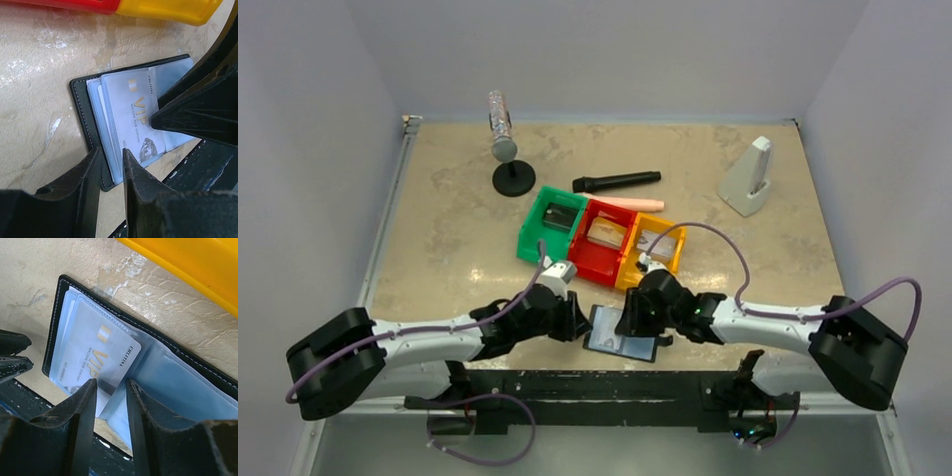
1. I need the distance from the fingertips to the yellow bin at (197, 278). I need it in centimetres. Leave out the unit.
9.7
